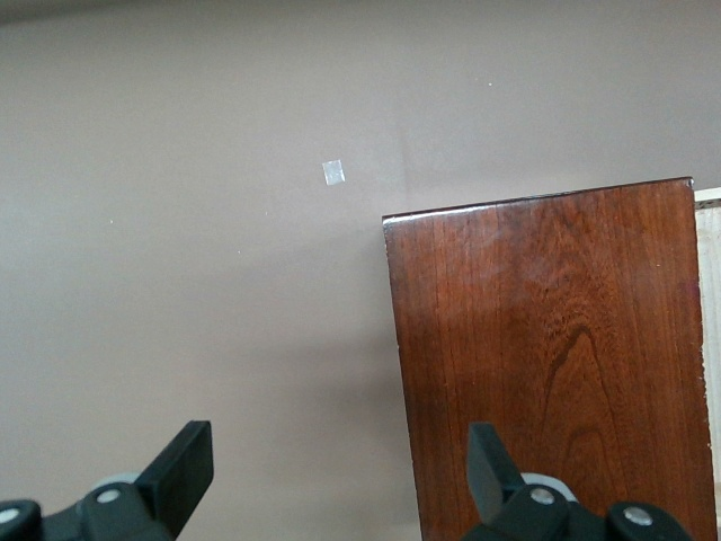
Operator: Is the spot at pixel <365, 505> at a shallower depth than the spot at pixel <441, 246>?
Options: Yes | No
Robot: No
Operator: how far between the spot at pixel <45, 194> and the spot at pixel <436, 28>
Options: 1144 mm | 570 mm
Robot: 570 mm
Operator: need distance the spot at pixel <344, 157> to the spot at pixel <365, 505>
Options: 477 mm | 244 mm
Robot: 477 mm
Operator: From the spot at pixel <410, 517>, how far is the spot at pixel <441, 246>?
Options: 93 mm | 431 mm | 200 mm
Robot: 431 mm
Operator: Depth of the spot at pixel <45, 194> from the viewer?
Options: 596 mm | 354 mm
Robot: 596 mm
Operator: Say the depth of the spot at pixel <175, 89>.
Options: 128 mm | 271 mm | 61 mm | 574 mm
Robot: 574 mm
Operator: what depth is the spot at pixel <410, 517> at
Options: 2421 mm | 1207 mm | 602 mm | 300 mm
Robot: 602 mm
